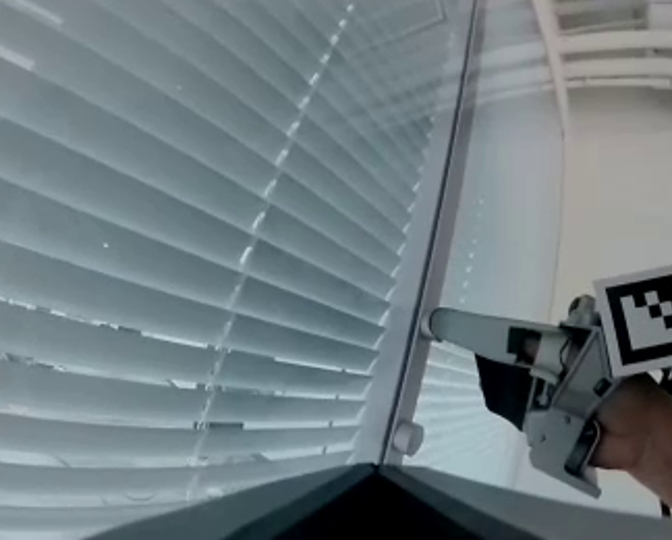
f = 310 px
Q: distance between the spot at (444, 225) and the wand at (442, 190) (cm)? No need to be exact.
4 cm
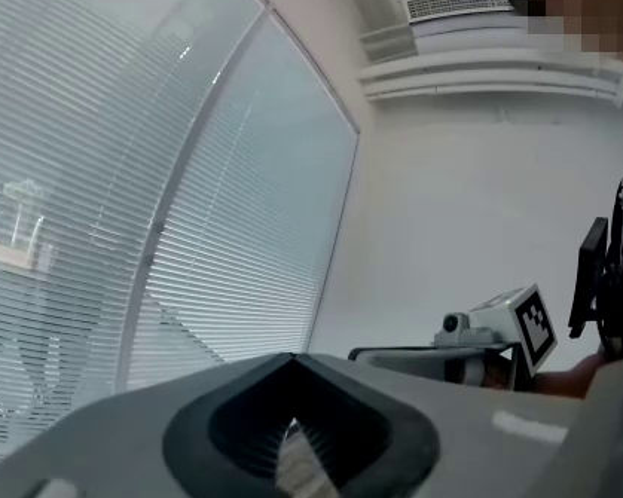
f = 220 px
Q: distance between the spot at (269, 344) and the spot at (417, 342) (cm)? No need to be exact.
85 cm
